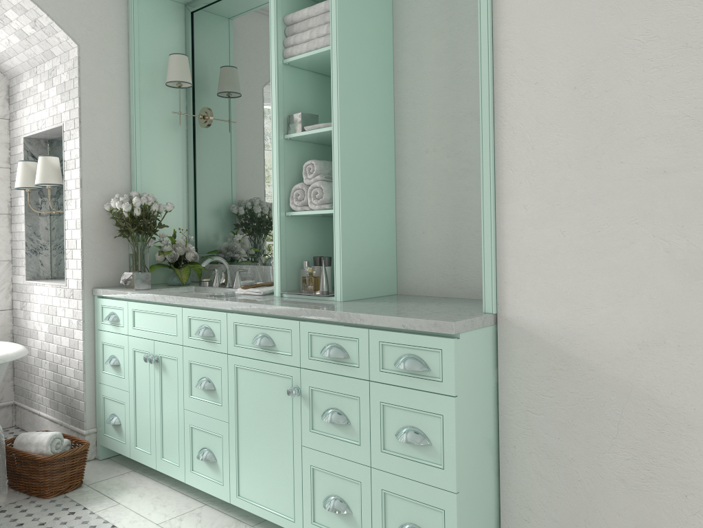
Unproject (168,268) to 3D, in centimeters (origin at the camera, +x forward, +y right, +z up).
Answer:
(443, -133, -22)

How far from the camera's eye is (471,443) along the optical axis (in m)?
2.29

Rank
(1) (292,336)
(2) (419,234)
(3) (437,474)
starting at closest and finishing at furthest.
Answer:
(3) (437,474) → (1) (292,336) → (2) (419,234)

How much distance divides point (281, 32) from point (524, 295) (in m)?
1.92

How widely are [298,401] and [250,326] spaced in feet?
1.50

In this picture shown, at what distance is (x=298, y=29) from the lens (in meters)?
3.22

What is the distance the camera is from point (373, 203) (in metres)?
3.14

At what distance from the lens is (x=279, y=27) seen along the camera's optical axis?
3.26 m

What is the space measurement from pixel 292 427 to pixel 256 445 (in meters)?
0.30

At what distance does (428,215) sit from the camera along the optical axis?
3143 millimetres

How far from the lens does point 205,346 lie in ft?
10.6

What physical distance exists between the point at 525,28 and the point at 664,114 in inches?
24.7

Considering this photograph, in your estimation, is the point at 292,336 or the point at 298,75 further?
the point at 298,75

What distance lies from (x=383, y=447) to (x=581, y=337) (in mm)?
883

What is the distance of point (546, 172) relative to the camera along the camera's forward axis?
2.28 metres

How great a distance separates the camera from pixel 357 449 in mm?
2521

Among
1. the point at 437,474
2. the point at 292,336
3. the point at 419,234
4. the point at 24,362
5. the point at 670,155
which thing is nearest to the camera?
the point at 670,155

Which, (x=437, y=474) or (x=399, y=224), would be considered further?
(x=399, y=224)

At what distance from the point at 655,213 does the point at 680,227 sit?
3.5 inches

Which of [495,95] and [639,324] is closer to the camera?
[639,324]

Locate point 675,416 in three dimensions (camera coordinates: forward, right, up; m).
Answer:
(2.00, 1.06, -0.59)

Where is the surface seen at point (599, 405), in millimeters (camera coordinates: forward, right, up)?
(2161, 882, -594)

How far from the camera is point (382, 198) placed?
10.5 ft
